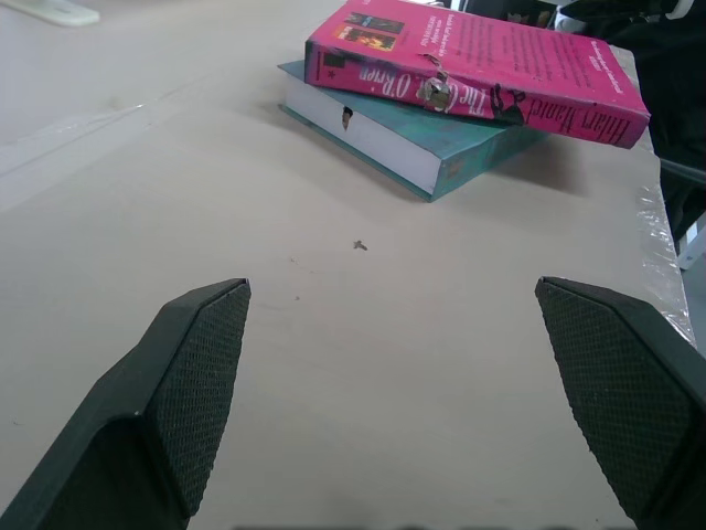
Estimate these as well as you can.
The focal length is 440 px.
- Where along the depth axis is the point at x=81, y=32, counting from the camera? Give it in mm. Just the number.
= 378
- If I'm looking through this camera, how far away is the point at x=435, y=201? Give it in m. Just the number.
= 0.246
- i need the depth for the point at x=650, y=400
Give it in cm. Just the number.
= 6.5
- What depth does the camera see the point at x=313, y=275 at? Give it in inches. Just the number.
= 7.5
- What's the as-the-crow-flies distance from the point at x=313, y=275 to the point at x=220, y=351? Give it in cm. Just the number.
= 11.1
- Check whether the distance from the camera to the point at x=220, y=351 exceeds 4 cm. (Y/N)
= Y.
